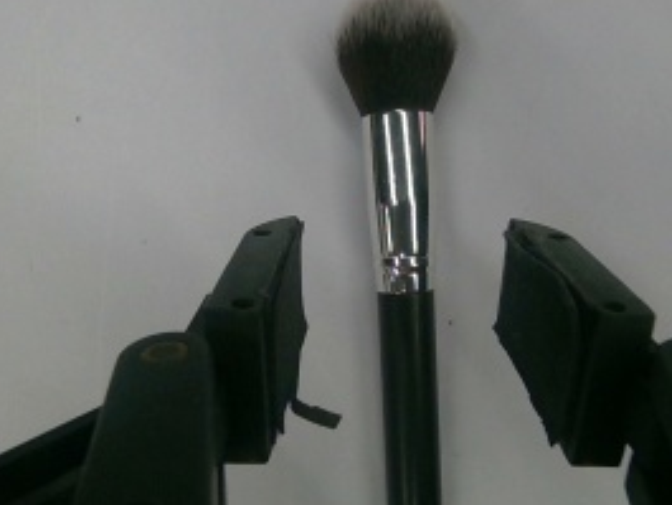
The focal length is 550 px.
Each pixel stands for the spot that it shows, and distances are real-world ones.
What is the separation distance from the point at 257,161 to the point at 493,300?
0.280ft

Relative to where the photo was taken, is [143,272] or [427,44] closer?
[427,44]

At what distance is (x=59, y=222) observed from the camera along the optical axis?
17.6 cm

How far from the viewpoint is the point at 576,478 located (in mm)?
171

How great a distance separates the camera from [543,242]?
95 millimetres

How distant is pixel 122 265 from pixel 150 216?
0.018 metres

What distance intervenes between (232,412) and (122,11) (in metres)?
0.145

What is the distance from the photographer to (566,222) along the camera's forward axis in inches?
6.66

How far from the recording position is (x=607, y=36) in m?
0.166

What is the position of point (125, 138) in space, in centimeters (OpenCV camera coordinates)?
(-6.5, -3.6, 17.4)

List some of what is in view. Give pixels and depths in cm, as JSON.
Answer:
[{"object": "makeup brush", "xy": [404, 262], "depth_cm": 15.4}]

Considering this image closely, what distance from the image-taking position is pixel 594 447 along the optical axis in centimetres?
7.7

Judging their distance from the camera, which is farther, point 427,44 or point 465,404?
point 465,404

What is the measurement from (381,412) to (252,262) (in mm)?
102

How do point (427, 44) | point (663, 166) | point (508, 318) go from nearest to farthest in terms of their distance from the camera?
1. point (508, 318)
2. point (427, 44)
3. point (663, 166)

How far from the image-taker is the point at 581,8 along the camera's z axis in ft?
0.545

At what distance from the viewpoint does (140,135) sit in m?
0.174

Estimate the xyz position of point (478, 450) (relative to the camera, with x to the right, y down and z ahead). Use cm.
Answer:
(4.5, 6.3, 17.3)
